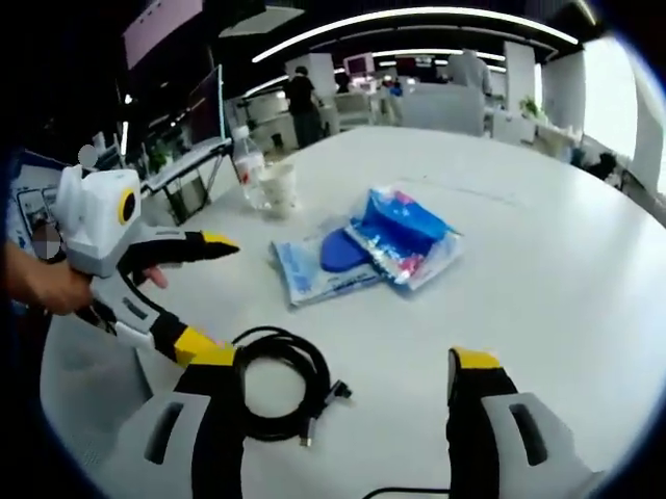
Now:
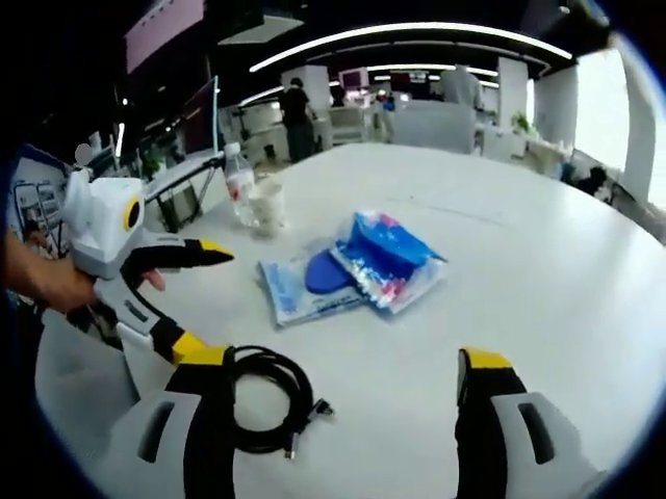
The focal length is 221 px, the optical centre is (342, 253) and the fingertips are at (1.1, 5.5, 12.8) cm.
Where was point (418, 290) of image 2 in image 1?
[436, 266]
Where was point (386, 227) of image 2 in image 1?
[401, 203]
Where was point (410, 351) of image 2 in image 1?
[430, 329]
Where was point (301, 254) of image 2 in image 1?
[314, 233]
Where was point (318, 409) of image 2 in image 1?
[336, 391]
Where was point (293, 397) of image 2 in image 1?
[309, 380]
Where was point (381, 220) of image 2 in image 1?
[396, 197]
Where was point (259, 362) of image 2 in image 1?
[274, 344]
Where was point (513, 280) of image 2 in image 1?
[528, 258]
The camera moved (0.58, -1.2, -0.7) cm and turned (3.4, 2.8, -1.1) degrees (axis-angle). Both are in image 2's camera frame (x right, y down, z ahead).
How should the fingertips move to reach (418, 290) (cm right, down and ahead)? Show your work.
In image 1: (436, 266)
Lens distortion: small
Corrected for the turn = (436, 266) rotated by (-3.4, -2.8, 1.1) degrees = (424, 281)
Parallax in y = 281 − 290 = -9 px, too small to triangulate
Depth by eye ≈ 22.8 cm
Right of the camera ≈ 8.2 cm
Down from the camera ≈ 4.0 cm
From the fingertips = (right, down, depth) − fingertips = (8.2, 4.0, 22.8) − (1.1, 5.5, 12.8) = (7.1, -1.5, 10.0) cm
Is that point where the fingertips would close? no
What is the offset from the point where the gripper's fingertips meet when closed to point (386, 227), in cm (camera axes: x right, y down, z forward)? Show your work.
In image 1: (401, 203)
Lens distortion: small
Corrected for the turn = (401, 203) rotated by (-3.4, -2.8, 1.1) degrees = (390, 218)
Parallax in y = 218 − 227 = -9 px, too small to triangulate
Depth by eye ≈ 30.2 cm
Right of the camera ≈ 6.1 cm
Down from the camera ≈ -3.7 cm
From the fingertips = (right, down, depth) − fingertips = (6.1, -3.7, 30.2) − (1.1, 5.5, 12.8) = (5.0, -9.2, 17.4) cm
Is that point where the fingertips would close? no
